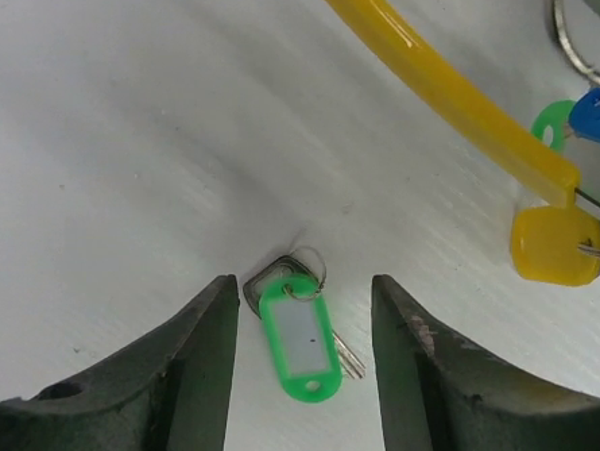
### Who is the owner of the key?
The owner of the key cannot be determined from the photo.

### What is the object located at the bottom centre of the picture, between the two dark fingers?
A key with a green tag

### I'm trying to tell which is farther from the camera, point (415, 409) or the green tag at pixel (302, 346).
the green tag at pixel (302, 346)

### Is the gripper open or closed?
The gripper is open.

